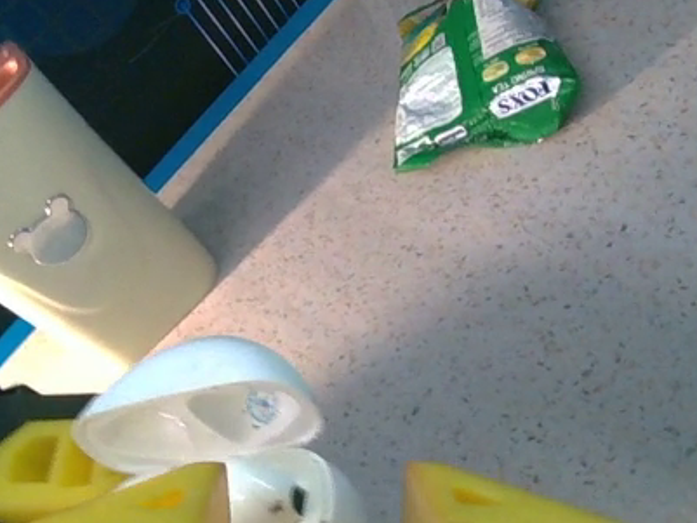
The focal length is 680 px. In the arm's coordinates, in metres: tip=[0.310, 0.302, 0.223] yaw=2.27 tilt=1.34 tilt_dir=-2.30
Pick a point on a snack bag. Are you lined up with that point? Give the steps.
Snack bag: at (477, 82)
Where the gripper would land if lowered vertically: below the image
Offset right in the image ≈ 0.025 m
Offset up in the image ≈ 0.356 m
Image right, in the arm's axes = (cos(yaw), sin(yaw)) = (cos(2.27), sin(2.27)) = (-0.644, 0.765)
Image up, in the arm's axes = (-sin(yaw), cos(yaw)) = (-0.765, -0.644)
Move = offset right · image right + offset up · image up = 0.025 · (-0.644, 0.765) + 0.356 · (-0.765, -0.644) = (-0.288, -0.210) m
Goal = tip + move = (0.310, 0.302) + (-0.288, -0.210) = (0.022, 0.092) m
Distance to move = √((-0.288)² + (-0.210)²) = 0.356 m
Lined up (within 0.02 m)? 0.356 ≥ 0.02, so no
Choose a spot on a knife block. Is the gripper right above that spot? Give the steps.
Knife block: at (33, 247)
Where the gripper would land if lowered vertically: below the image
Offset right in the image ≈ -0.253 m
Offset up in the image ≈ 0.272 m
Image right, in the arm's axes = (cos(yaw), sin(yaw)) = (cos(2.27), sin(2.27)) = (-0.644, 0.765)
Image up, in the arm's axes = (-sin(yaw), cos(yaw)) = (-0.765, -0.644)
Move = offset right · image right + offset up · image up = -0.253 · (-0.644, 0.765) + 0.272 · (-0.765, -0.644) = (-0.045, -0.369) m
Goal = tip + move = (0.310, 0.302) + (-0.045, -0.369) = (0.265, -0.067) m
Distance to move = √((-0.045)² + (-0.369)²) = 0.372 m
Lined up (within 0.02 m)? 0.372 ≥ 0.02, so no
